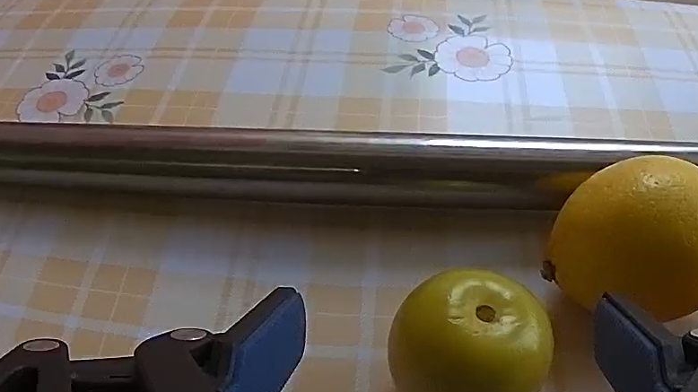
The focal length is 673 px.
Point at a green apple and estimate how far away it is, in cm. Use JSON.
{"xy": [471, 347], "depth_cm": 16.2}
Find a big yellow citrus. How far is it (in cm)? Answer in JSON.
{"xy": [647, 237], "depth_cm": 19.5}
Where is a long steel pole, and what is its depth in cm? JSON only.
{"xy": [279, 148], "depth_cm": 24.4}
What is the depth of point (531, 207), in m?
0.25
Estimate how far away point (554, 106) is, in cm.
31.2
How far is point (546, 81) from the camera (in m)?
0.33
